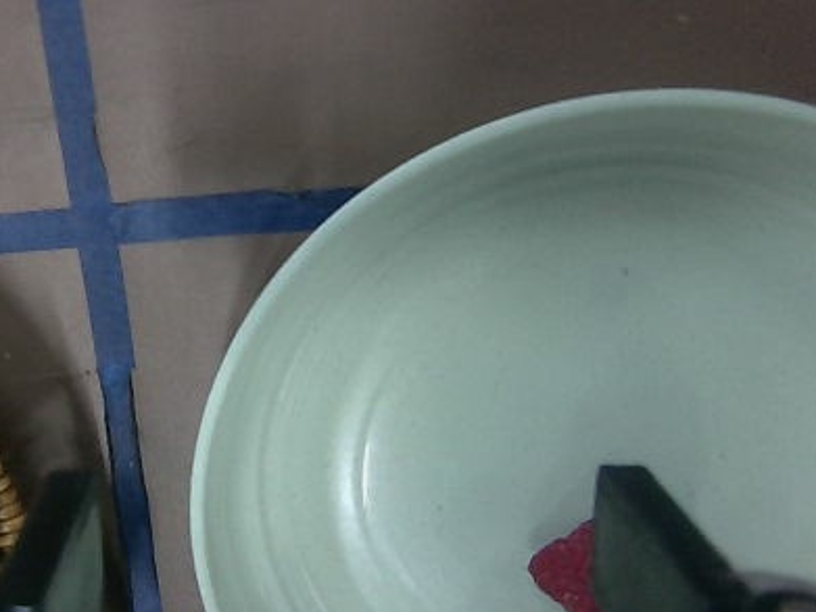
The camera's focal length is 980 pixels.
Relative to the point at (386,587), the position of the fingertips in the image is higher.
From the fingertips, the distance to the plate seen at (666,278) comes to 4.0 in.
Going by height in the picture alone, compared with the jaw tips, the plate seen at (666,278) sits higher.
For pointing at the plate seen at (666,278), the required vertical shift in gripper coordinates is up.
